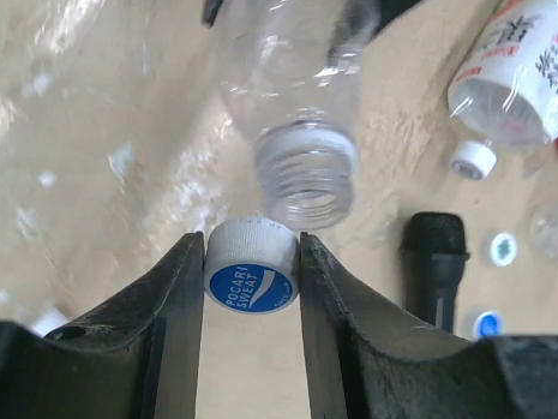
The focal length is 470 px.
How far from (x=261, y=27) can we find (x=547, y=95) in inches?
11.72

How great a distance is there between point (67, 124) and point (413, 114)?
0.883 ft

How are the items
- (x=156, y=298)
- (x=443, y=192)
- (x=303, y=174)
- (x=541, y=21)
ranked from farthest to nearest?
(x=443, y=192) > (x=541, y=21) > (x=303, y=174) > (x=156, y=298)

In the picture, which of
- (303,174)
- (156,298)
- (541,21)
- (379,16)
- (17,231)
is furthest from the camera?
(541,21)

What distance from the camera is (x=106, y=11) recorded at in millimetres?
301

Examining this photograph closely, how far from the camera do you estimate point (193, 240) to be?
13.5cm

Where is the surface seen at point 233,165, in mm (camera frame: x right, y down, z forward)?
(-33, -32, 337)

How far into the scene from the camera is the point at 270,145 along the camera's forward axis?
0.137 metres

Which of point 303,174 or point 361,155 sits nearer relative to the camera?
point 303,174

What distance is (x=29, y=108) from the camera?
0.285 meters

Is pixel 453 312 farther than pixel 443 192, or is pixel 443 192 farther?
pixel 443 192

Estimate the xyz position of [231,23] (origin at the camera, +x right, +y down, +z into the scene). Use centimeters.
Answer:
(-1.7, -6.7, 16.6)

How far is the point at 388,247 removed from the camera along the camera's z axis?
0.388 m

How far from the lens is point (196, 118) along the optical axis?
0.326 metres

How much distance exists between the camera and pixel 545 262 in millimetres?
457

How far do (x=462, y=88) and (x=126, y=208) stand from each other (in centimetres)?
27.6

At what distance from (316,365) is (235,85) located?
9.1cm

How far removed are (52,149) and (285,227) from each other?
8.35 inches

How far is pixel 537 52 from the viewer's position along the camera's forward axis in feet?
1.137

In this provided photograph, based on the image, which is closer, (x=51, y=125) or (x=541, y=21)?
(x=51, y=125)

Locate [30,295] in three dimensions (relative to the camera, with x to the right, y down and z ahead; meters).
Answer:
(-0.155, 0.054, 0.288)

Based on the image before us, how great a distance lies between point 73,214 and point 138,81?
0.321 feet

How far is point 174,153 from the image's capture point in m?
0.321
